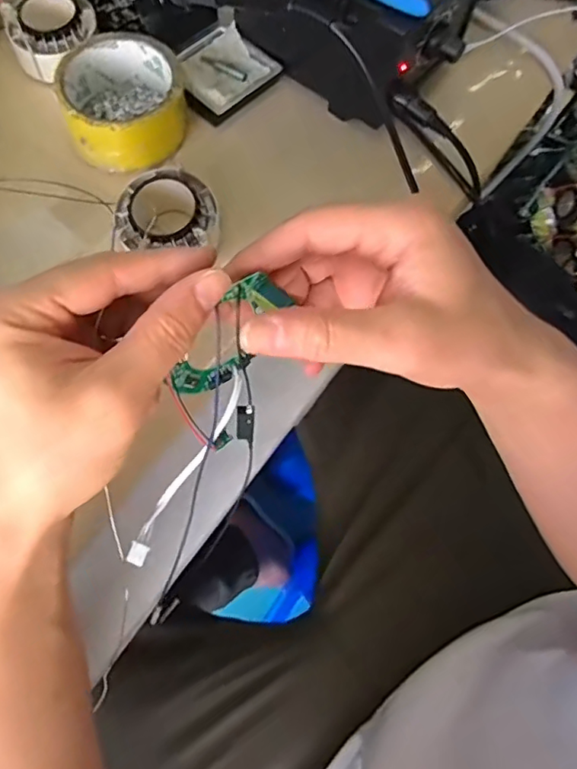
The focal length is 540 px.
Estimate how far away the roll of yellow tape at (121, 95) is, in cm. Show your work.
Edges: (122, 33), (122, 174)
Actual size ≈ 10.1 cm
Size in pixels = 174 − 33 = 141 px
Depth = focal length × actual size ÷ size in pixels = 540 × 10.1 ÷ 141 = 38.7 cm
